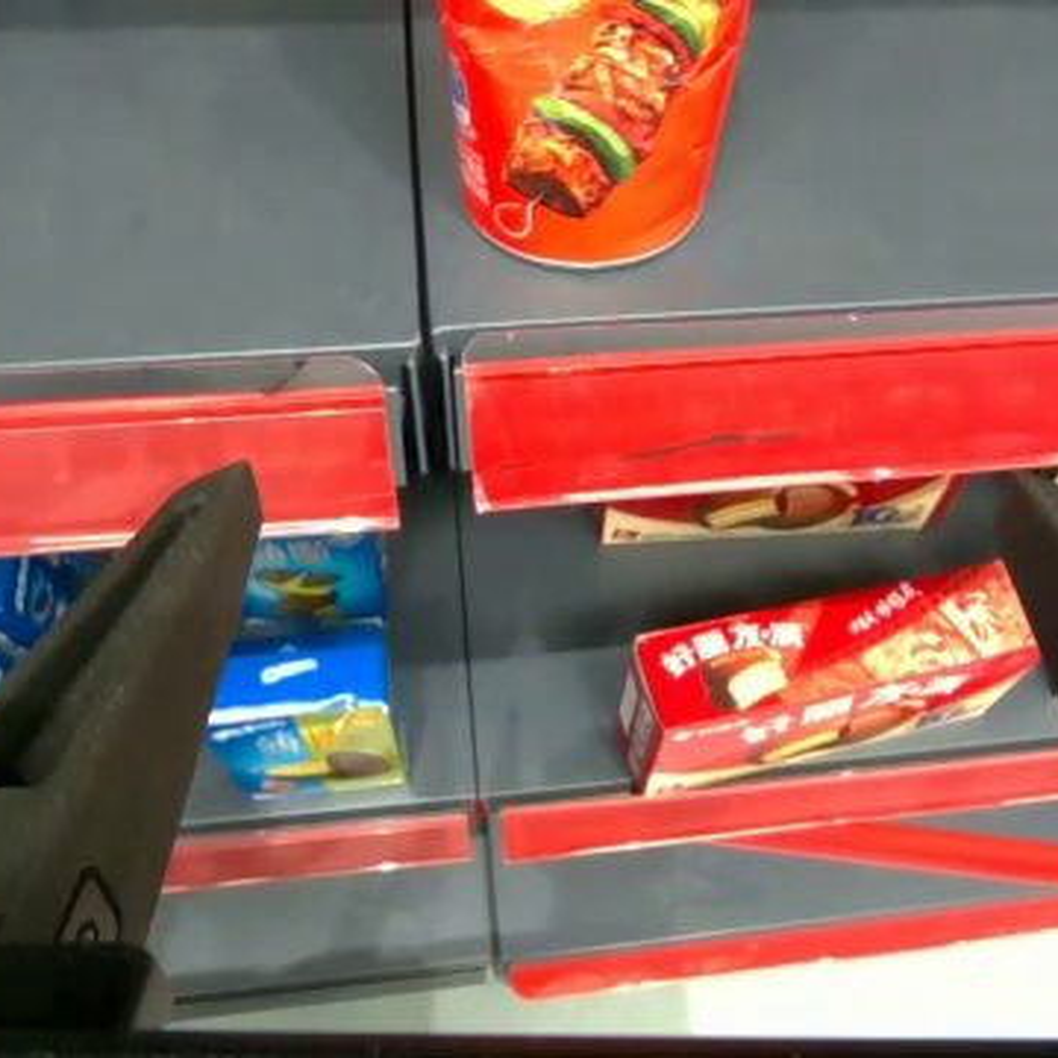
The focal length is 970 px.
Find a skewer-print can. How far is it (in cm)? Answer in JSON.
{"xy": [592, 77], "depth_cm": 21.1}
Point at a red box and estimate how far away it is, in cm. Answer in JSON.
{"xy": [789, 680], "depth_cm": 51.6}
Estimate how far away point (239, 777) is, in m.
0.532
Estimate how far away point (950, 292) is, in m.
0.254
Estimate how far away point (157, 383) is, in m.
0.238
